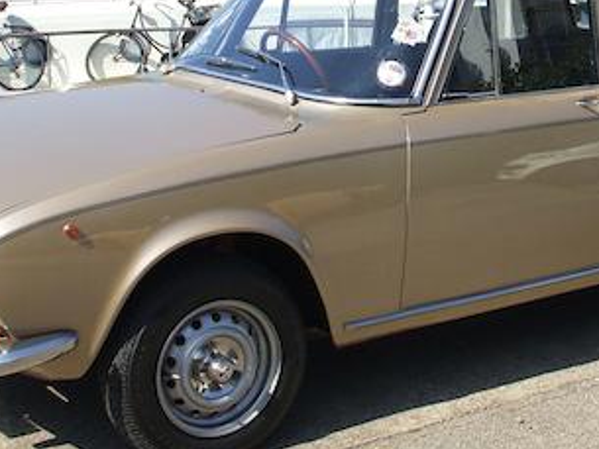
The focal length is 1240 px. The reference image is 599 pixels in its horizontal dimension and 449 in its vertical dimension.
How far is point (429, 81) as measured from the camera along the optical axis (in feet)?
15.4

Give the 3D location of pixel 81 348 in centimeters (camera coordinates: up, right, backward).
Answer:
(-39, -69, -403)

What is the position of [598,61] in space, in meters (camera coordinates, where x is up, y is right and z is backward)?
(0.69, 1.26, -5.16)

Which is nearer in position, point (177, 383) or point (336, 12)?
point (177, 383)

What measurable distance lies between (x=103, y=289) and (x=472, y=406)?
1.65 meters

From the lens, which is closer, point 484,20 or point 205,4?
point 484,20

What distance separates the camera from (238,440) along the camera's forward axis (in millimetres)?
4390

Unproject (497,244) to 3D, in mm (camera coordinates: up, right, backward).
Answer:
(-77, 770, -4796)

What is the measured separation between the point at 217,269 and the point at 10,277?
72cm

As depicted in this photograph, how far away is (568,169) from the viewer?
194 inches

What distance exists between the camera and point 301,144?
436 centimetres

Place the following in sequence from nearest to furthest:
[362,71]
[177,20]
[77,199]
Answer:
[77,199], [362,71], [177,20]

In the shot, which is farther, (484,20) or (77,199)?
(484,20)

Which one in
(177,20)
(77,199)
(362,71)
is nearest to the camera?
(77,199)

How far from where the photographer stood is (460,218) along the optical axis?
4671 mm

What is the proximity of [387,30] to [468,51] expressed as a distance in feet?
1.16

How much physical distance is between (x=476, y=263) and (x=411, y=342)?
0.98 metres

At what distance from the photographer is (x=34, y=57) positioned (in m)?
12.7

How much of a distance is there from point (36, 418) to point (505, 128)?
2098 mm

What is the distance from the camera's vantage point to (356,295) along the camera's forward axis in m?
4.50

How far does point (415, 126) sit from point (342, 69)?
1.51 feet

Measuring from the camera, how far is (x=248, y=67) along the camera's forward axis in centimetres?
512

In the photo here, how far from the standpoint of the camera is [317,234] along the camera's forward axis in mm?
4349
